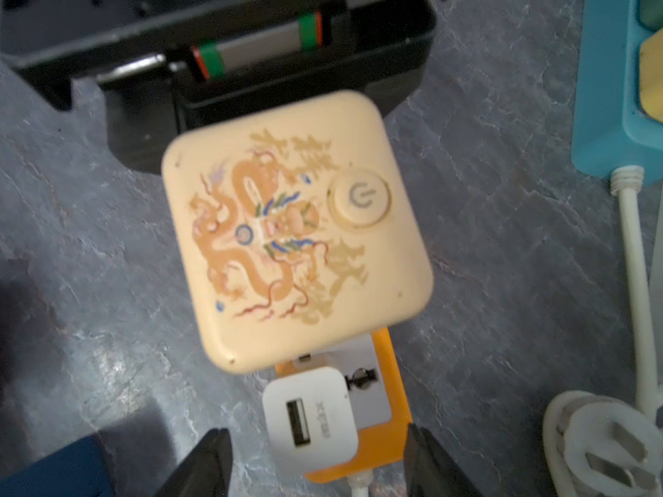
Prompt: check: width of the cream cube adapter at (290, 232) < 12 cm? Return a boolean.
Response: True

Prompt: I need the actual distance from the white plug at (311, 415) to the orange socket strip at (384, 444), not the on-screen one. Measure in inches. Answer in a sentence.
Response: The direct distance between the white plug at (311, 415) and the orange socket strip at (384, 444) works out to 1.8 in.

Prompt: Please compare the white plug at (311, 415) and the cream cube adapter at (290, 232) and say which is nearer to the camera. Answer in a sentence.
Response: In the comparison between the white plug at (311, 415) and the cream cube adapter at (290, 232), the closer to the camera is the cream cube adapter.

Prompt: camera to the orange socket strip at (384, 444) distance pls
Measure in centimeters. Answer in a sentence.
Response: In camera coordinates, the orange socket strip at (384, 444) has a depth of 11.8 cm.

